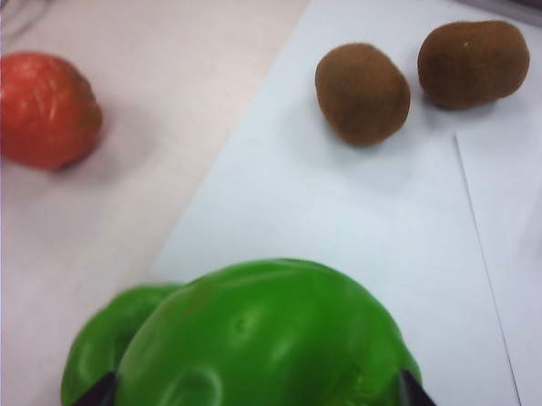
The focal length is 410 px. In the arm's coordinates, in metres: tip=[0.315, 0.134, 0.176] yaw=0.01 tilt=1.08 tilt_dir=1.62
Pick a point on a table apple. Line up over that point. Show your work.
Table apple: at (100, 341)
Where the gripper would land: (258, 378)
Gap right in the image ≈ -0.083 m
Gap up in the image ≈ 0.026 m
Image right, in the arm's axes = (cos(yaw), sin(yaw)) = (cos(0.01), sin(0.01)) = (1.000, 0.010)
Image up, in the arm's axes = (-sin(yaw), cos(yaw)) = (-0.010, 1.000)
Move = gap right * image right + gap up * image up = -0.083 * (1.000, 0.010) + 0.026 * (-0.010, 1.000) = (-0.083, 0.025) m
Goal = tip + move = (0.315, 0.134) + (-0.083, 0.025) = (0.232, 0.159) m
Length of the move = sqrt((-0.083)^2 + 0.025^2) = 0.087 m
Lined up before the move (within 0.02 m)? 0.087 >= 0.02, so no
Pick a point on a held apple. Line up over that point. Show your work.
Held apple: at (264, 354)
Where the gripper would land: (258, 378)
Gap right in the image ≈ 0.004 m
Gap up in the image ≈ 0.002 m
Image right, in the arm's axes = (cos(yaw), sin(yaw)) = (cos(0.01), sin(0.01)) = (1.000, 0.010)
Image up, in the arm's axes = (-sin(yaw), cos(yaw)) = (-0.010, 1.000)
Move = gap right * image right + gap up * image up = 0.004 * (1.000, 0.010) + 0.002 * (-0.010, 1.000) = (0.004, 0.002) m
Goal = tip + move = (0.315, 0.134) + (0.004, 0.002) = (0.319, 0.136) m
Length of the move = sqrt(0.004^2 + 0.002^2) = 0.004 m
Lined up before the move (within 0.02 m)? 0.004 < 0.02, so yes
